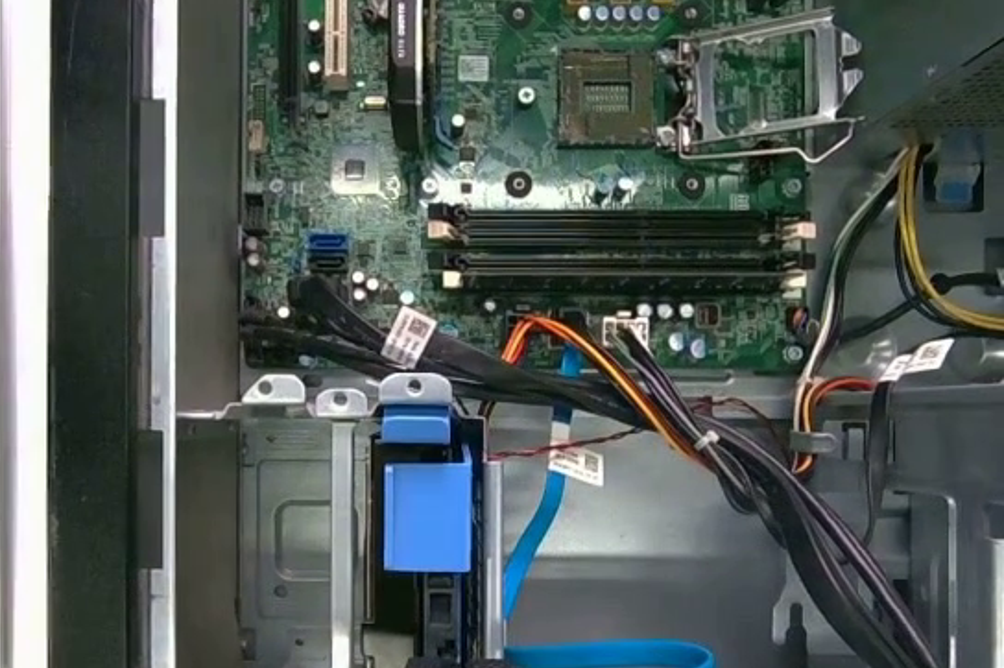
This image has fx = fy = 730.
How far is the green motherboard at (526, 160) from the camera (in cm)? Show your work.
Real size ≈ 24.5 cm
Edges: (247, 154), (806, 167)
Apparent size = sqrt((806 - 247)^2 + (167 - 154)^2) = 559 px
Distance = focal length * real size / apparent size = 730 * 24.5 / 559 = 32.0 cm
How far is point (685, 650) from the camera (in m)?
0.202
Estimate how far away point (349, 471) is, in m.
0.182
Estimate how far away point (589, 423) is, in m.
0.294
